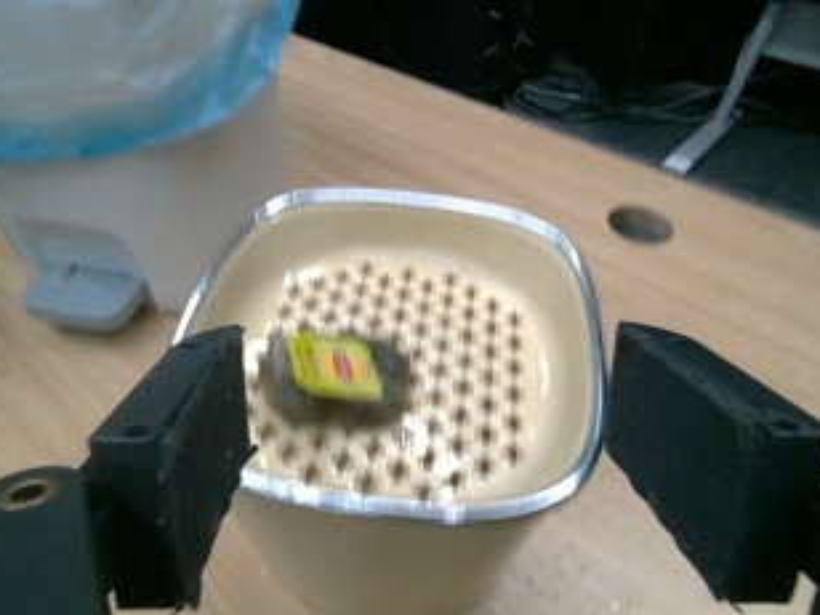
**Question:** How wide do my fingers need to spread to hold the yellow tag near (334, 363), in inches?
**Answer:** 1.2

**Question:** distance from camera to the yellow tag near (334, 363), in inches?
**Answer:** 8.0

